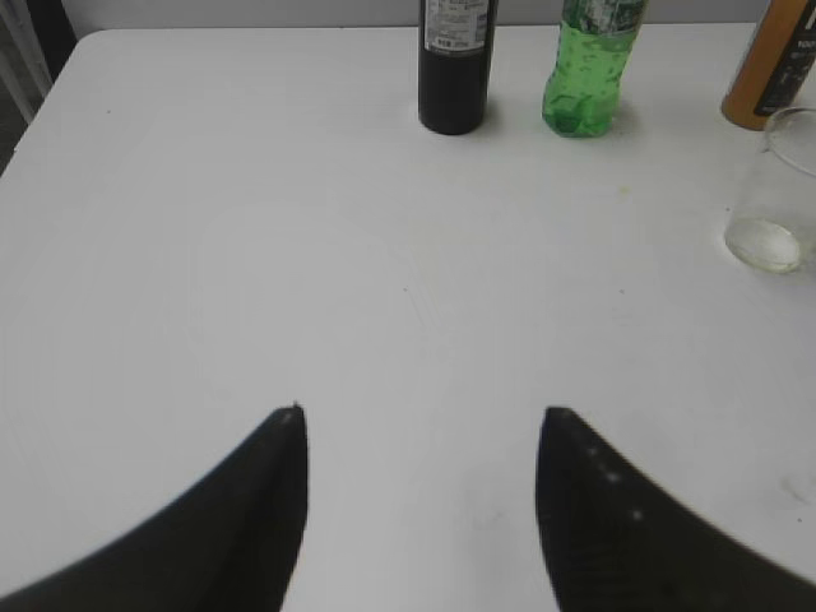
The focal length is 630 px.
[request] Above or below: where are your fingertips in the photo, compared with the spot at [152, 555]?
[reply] above
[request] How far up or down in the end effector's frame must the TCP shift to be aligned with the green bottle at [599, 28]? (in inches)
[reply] up 3.2
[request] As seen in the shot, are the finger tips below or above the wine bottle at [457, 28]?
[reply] below
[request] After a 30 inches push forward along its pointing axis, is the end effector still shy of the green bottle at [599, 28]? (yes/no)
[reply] no
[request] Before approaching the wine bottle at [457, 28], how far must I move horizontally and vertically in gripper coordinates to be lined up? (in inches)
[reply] right 1.2, then up 3.2
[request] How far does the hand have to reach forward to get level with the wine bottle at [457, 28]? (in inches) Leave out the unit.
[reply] 15.7
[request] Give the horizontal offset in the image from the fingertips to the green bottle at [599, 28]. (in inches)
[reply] right 5.3
